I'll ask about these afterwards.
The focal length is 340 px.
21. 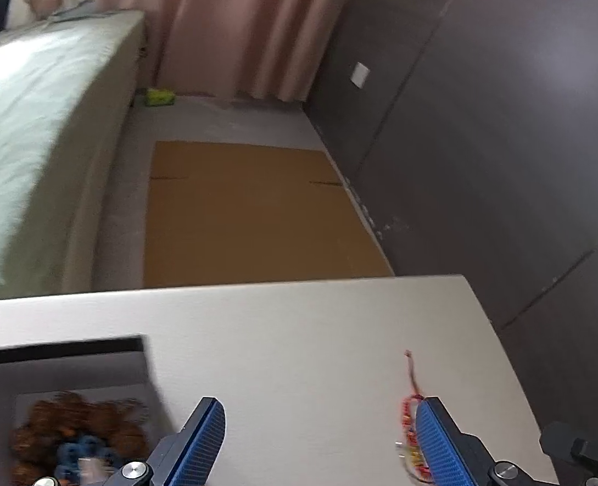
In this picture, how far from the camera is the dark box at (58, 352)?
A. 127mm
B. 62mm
A
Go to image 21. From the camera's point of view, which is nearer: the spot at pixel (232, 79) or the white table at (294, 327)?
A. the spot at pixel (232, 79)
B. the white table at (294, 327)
B
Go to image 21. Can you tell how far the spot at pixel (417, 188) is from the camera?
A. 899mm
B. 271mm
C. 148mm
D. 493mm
A
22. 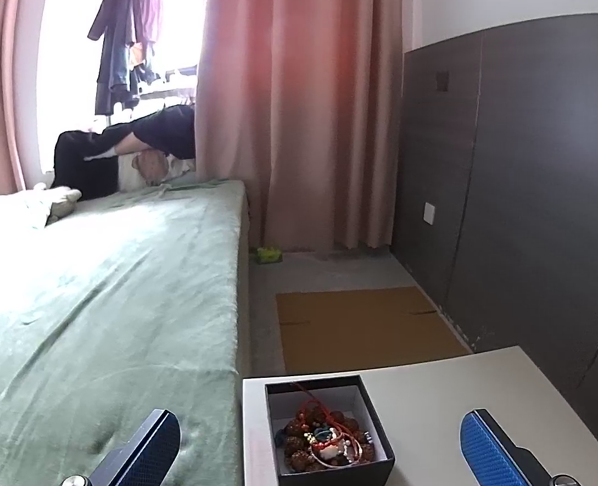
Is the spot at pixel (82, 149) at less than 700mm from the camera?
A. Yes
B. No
B
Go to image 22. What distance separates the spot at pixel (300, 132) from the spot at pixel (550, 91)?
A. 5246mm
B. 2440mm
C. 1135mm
C
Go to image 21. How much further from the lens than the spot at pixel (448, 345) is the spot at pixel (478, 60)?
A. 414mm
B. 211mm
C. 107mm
A
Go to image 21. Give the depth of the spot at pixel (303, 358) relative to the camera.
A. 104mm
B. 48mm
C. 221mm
C
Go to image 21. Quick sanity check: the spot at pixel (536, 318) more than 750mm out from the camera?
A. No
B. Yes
A
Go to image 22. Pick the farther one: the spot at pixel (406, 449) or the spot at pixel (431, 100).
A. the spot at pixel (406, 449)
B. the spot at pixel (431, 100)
B
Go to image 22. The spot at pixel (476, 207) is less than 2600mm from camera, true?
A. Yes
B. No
A
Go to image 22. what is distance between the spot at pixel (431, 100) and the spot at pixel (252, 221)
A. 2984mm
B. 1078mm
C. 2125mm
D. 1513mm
B
